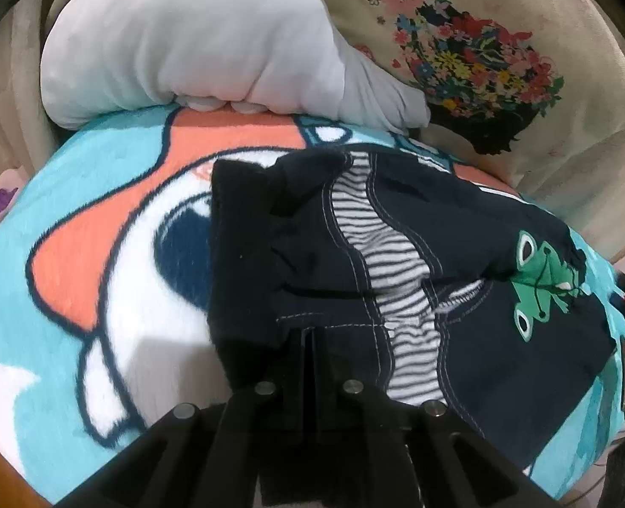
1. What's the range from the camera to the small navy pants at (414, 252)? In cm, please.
15.2 cm
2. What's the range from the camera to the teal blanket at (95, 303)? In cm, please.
10.7 cm
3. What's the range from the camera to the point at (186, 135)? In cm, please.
19.7 cm
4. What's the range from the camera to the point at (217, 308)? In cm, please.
11.2 cm
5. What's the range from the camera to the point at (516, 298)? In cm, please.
16.7 cm
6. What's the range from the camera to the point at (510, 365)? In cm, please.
13.4 cm
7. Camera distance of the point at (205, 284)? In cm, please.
13.0 cm
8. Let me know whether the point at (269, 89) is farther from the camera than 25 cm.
no
